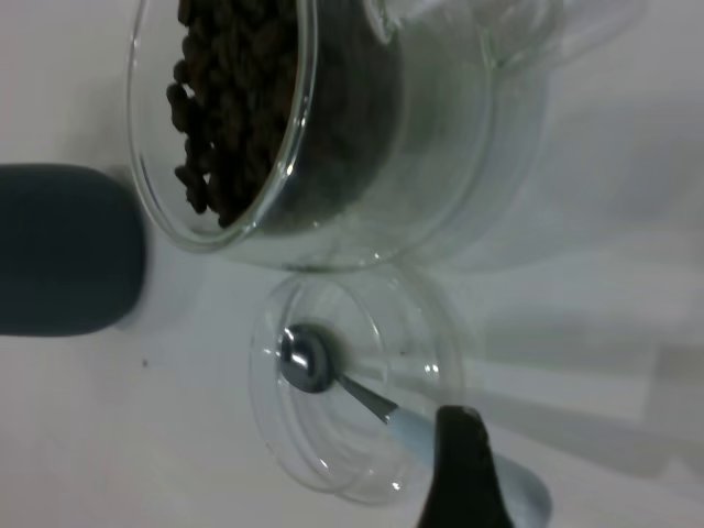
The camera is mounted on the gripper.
What's the range from the camera to the grey cup seen at 66,248?
[A] 68.7cm
[B] 33.3cm
B
How far is the spoon handle seen at 413,435 located from the spot at 114,218?
[A] 39.9cm
[B] 23.5cm
B
At what distance from the camera does the spot at 83,20 appear?
[A] 91.3cm
[B] 41.7cm
B
How much distance separates the camera from the spot at 427,300?
[A] 22.0cm
[B] 5.1cm
[C] 10.6cm
[D] 45.8cm
A
